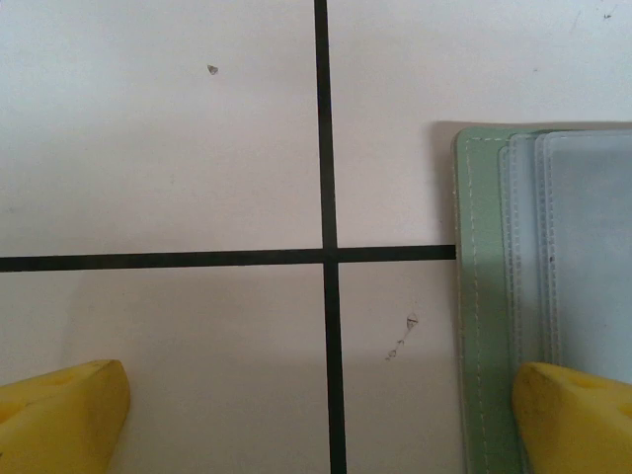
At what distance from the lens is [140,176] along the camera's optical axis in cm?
10.8

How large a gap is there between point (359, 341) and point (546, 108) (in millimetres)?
86

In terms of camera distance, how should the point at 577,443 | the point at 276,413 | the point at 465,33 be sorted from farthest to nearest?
the point at 465,33 > the point at 276,413 > the point at 577,443

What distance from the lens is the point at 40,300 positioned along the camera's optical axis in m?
0.10

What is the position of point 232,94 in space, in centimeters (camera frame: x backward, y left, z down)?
(-11.3, 2.4, -4.2)

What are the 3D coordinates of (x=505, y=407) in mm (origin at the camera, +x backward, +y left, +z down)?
(-96, -47, 42)

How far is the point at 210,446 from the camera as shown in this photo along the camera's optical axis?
95mm

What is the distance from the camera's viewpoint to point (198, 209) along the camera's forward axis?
0.11 m

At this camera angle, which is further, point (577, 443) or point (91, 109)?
point (91, 109)

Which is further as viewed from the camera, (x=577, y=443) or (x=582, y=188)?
(x=582, y=188)

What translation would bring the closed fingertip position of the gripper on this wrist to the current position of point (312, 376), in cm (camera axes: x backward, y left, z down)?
(-0.4, 0.2, 0.0)

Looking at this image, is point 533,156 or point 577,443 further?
point 533,156

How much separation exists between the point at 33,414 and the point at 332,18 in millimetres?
122

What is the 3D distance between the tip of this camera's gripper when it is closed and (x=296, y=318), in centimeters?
1.7

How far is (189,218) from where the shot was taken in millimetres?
106

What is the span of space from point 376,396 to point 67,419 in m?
0.07

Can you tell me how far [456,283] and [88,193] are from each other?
103 millimetres

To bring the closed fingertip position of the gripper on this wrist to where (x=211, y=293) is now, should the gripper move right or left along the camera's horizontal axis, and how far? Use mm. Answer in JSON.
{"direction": "left", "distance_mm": 28}

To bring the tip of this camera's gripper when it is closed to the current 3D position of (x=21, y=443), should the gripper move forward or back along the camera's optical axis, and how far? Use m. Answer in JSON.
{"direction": "back", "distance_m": 0.032}

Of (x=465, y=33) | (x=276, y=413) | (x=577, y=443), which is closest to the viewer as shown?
(x=577, y=443)

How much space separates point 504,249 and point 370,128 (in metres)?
0.05

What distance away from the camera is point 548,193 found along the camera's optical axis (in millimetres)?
106

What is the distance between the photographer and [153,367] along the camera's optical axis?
0.322ft

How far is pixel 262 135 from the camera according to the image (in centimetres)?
11.0

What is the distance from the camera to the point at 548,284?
0.333 feet

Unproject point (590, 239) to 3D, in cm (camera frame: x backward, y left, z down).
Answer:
(-10.5, -7.5, 0.0)

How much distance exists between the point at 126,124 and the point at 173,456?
0.09 m
